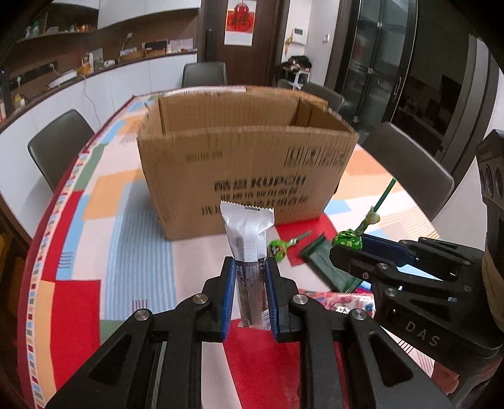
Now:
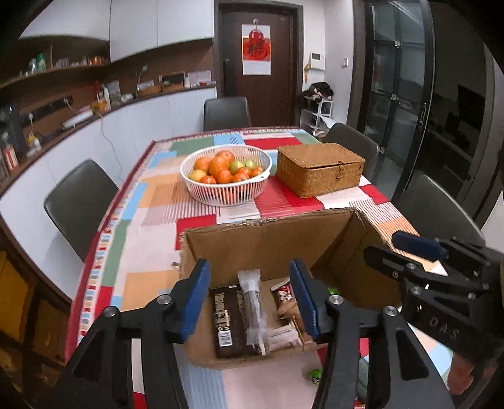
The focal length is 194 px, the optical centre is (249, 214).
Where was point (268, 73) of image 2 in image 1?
[249, 44]
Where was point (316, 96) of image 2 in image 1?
[293, 67]
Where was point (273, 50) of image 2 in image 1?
[256, 23]
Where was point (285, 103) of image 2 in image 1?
[263, 73]
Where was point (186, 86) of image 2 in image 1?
[168, 52]
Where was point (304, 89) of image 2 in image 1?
[283, 60]
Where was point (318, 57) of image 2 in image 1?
[300, 32]
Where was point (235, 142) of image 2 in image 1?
hidden
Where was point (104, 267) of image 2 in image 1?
[79, 177]
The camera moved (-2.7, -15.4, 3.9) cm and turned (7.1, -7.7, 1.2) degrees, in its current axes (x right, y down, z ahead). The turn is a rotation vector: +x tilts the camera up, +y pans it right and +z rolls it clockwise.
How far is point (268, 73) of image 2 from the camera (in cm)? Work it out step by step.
In image 1: (249, 44)
Lens distortion: too large to triangulate
Depth ≈ 183.0 cm
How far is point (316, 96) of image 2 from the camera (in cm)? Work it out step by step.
In image 1: (293, 67)
Lens distortion: too large to triangulate
Depth ≈ 169.8 cm
